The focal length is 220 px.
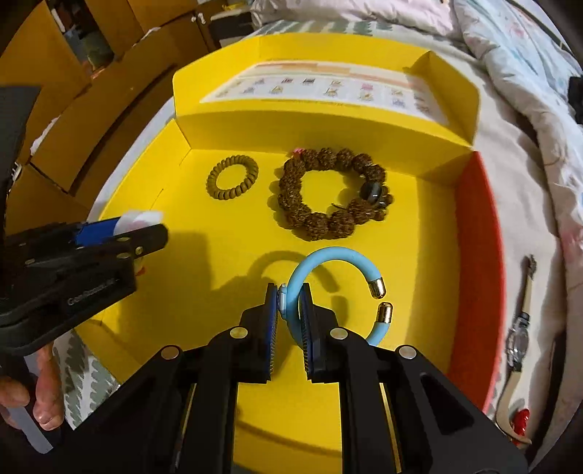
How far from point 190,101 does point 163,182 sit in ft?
0.350

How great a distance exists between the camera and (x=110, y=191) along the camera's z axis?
10.27 inches

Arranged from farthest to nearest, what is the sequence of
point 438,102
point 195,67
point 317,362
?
point 195,67 > point 438,102 > point 317,362

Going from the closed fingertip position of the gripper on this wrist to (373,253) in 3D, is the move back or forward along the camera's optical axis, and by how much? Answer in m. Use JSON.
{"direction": "forward", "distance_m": 0.030}

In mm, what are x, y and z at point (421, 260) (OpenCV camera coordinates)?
(102, 20, 151)

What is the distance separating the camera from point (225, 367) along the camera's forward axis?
0.060 metres

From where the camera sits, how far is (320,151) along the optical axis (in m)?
0.207

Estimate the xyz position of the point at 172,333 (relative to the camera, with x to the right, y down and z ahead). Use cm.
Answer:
(-9.4, 8.1, 15.4)

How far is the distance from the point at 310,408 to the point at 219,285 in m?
0.114

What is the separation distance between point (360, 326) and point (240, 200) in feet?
0.481

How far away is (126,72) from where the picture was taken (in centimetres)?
54.1

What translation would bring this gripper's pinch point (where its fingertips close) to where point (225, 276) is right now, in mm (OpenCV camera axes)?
(-50, -3, 42)

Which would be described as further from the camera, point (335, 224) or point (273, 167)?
point (273, 167)

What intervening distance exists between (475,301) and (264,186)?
0.200 metres

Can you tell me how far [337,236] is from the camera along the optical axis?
16.1cm

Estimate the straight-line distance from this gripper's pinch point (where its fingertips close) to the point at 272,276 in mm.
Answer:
37

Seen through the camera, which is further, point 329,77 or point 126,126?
point 126,126

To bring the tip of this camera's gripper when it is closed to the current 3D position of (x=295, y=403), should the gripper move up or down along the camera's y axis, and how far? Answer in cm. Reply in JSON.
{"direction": "down", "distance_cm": 7.6}

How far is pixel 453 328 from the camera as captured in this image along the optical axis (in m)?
0.122

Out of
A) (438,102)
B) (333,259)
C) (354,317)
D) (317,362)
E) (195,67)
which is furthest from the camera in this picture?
(195,67)

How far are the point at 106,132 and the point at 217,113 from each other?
2.618ft

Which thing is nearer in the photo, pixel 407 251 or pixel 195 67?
pixel 407 251

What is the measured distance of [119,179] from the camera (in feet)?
0.882

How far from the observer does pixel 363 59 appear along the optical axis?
28.3 cm

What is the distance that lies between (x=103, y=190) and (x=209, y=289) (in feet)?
0.973

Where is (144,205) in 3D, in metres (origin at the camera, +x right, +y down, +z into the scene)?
(-0.161, -0.032, 0.215)

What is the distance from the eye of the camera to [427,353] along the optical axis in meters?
0.118
